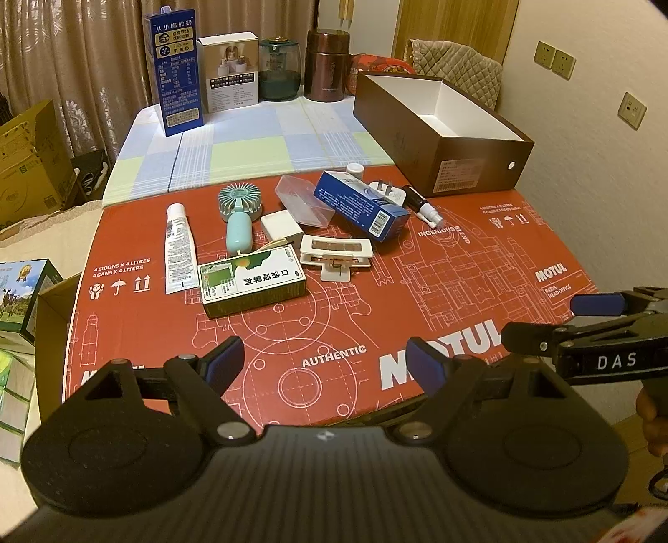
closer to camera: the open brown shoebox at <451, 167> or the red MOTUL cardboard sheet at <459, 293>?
It looks like the red MOTUL cardboard sheet is nearer.
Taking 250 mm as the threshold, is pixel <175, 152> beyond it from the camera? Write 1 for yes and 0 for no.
1
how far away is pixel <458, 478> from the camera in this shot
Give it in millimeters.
I'd say 44 mm.
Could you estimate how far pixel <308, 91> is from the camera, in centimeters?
It's about 74 cm away.
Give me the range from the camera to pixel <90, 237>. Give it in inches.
It's roughly 29 in from the lens.
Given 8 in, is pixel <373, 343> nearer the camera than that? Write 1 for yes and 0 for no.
0
